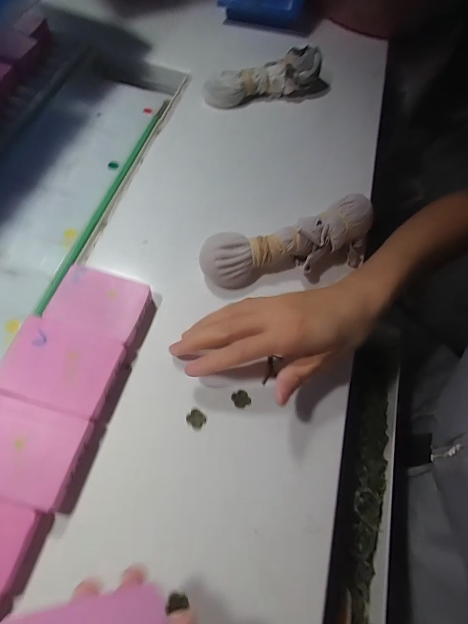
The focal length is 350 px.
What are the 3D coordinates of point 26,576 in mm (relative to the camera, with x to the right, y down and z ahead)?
(-128, 163, 213)

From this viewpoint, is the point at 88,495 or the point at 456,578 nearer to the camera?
the point at 88,495

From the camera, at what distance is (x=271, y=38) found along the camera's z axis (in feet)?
1.652

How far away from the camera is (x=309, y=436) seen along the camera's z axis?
272mm

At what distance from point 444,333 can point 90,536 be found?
0.396 m

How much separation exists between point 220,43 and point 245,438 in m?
0.567

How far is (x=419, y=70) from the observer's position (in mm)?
584

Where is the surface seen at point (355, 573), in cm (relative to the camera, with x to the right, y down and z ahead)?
(9.9, 21.3, 28.2)

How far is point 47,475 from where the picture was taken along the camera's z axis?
0.223 m

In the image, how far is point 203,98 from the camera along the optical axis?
422mm

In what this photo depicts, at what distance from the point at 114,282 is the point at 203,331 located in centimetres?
8.7

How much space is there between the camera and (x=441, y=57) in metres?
0.580

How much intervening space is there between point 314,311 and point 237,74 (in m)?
0.320

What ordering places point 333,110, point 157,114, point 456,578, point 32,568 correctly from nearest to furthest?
point 32,568 → point 456,578 → point 157,114 → point 333,110

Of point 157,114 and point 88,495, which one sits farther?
point 157,114

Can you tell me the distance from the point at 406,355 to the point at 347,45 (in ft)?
1.444

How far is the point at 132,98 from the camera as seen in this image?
406mm

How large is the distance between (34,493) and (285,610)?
178 mm

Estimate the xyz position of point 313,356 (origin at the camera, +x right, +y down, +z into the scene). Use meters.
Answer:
(0.058, 0.033, 0.253)

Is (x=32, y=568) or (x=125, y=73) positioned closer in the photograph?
(x=32, y=568)

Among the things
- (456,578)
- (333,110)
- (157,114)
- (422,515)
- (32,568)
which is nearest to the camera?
(32,568)

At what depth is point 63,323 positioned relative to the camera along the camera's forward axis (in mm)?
265

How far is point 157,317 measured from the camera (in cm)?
29.8
